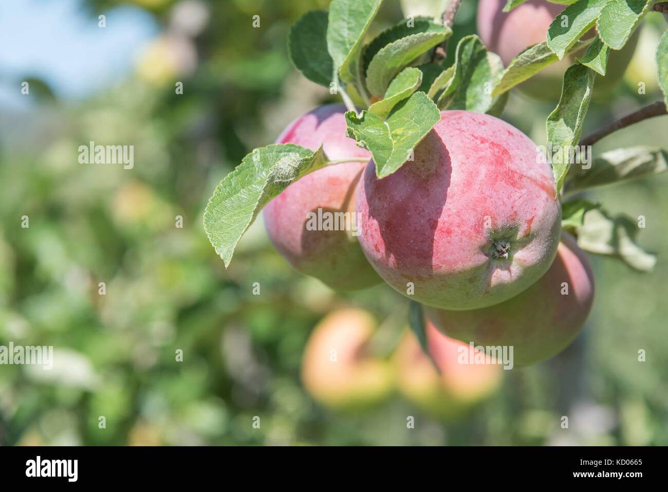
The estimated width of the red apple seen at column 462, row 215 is 75 millimeters.
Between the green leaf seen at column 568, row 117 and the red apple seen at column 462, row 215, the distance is 52 millimeters.
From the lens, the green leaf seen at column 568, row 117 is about 343 millimeters away.
